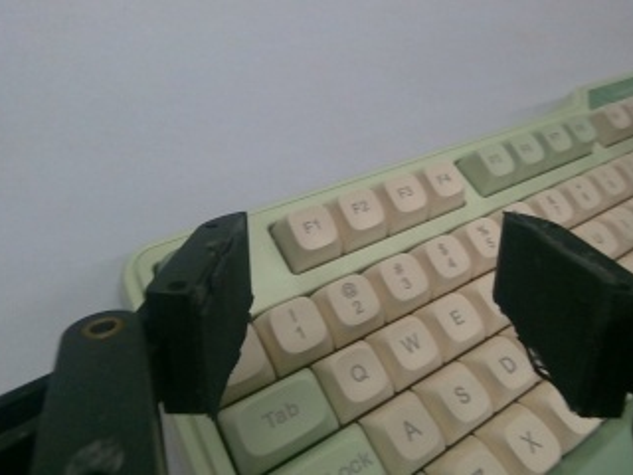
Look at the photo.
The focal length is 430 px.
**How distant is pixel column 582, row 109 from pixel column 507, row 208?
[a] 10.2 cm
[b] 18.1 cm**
a

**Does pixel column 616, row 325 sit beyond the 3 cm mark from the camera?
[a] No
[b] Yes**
b

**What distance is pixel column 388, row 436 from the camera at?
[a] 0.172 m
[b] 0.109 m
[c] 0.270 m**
b

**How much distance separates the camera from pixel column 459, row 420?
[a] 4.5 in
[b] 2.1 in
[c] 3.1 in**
a

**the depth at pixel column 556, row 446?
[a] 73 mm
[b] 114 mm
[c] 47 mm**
b

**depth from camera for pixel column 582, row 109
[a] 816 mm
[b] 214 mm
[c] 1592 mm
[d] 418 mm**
b

